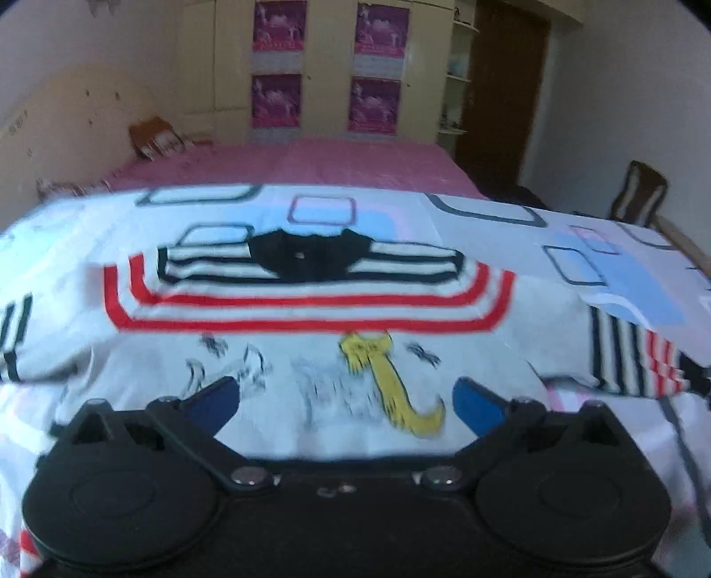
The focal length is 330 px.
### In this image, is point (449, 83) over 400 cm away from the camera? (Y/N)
N

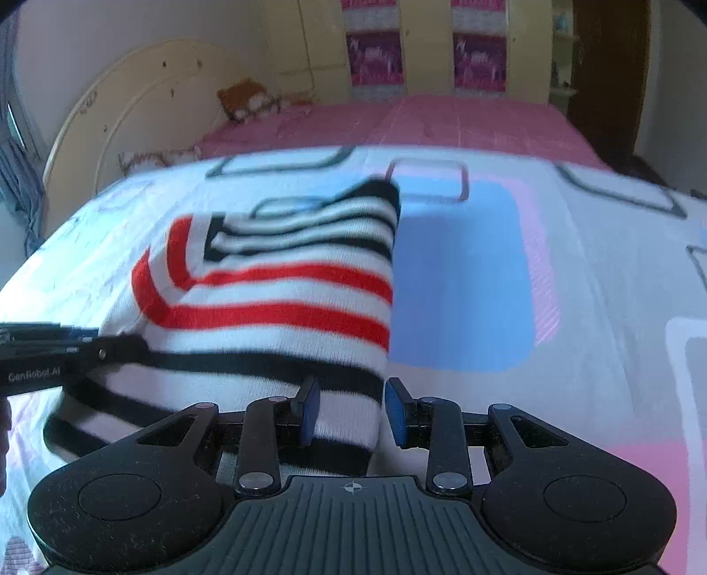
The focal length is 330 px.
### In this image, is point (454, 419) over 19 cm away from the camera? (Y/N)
N

